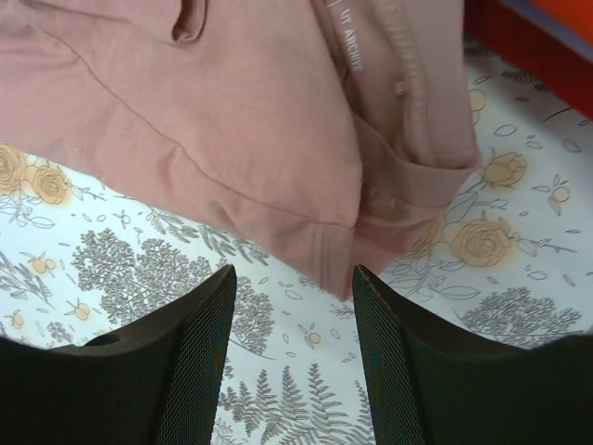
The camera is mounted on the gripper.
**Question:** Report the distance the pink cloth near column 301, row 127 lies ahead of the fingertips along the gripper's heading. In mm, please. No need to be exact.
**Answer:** 62

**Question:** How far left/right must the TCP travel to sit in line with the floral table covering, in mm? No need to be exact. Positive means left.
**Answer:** -112

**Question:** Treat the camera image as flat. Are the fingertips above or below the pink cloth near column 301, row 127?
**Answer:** below

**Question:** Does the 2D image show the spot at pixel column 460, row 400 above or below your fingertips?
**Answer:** below

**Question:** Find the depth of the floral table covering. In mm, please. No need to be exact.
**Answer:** 195

